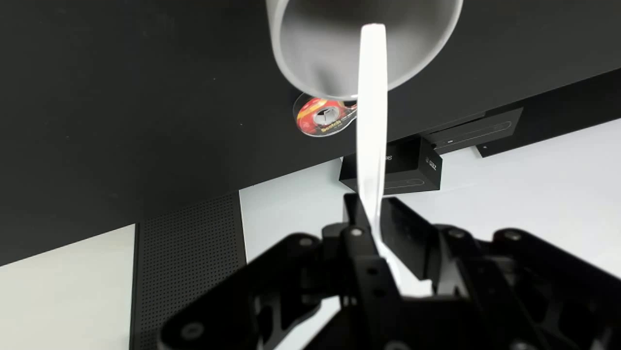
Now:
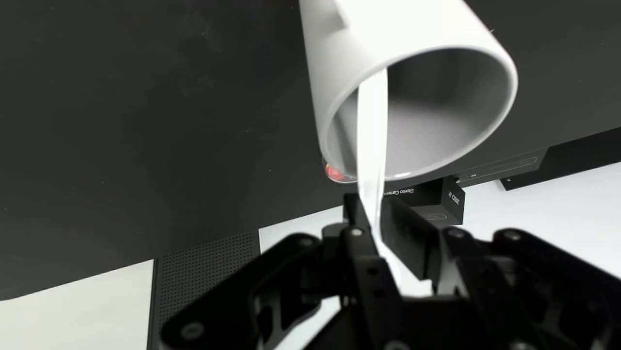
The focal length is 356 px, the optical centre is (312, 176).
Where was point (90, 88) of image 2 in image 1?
[44, 25]
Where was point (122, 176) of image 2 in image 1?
[88, 128]
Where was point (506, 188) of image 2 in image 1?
[483, 155]
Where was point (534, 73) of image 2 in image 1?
[500, 19]
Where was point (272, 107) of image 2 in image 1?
[238, 51]
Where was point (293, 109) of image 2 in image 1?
[259, 54]
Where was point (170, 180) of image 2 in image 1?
[139, 133]
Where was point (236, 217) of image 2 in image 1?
[210, 176]
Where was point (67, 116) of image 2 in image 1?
[22, 57]
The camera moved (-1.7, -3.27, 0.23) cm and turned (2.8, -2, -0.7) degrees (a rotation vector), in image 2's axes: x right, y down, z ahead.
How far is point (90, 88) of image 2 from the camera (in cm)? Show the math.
Same point in image 1: (44, 25)
Lens distortion: small
Without the rotation = (44, 25) rotated by (-2.8, 2, 0.7) degrees = (69, 46)
Disparity in y = 46 - 88 = -42 px
Pixels from centre = 46 - 176 = -130 px
Depth = (focal length · move down - pixels from centre · move ahead) / disparity = (356 · (-3.27) - (-130) · 0.23) / (-42) = (-1164.12 - (-29.9)) / (-42) = -1134.22 / (-42) = 27.0 cm
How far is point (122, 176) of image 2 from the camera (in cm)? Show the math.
Same point in image 1: (88, 128)
Lens distortion: small
Without the rotation = (88, 128) rotated by (-2.8, 2, 0.7) degrees = (107, 144)
Disparity in y = 144 - 176 = -32 px
Pixels from centre = 144 - 176 = -32 px
Depth = (focal length · move down - pixels from centre · move ahead) / disparity = (356 · (-3.27) - (-32) · 0.23) / (-32) = (-1164.12 - (-7.36)) / (-32) = -1156.76 / (-32) = 36.1 cm
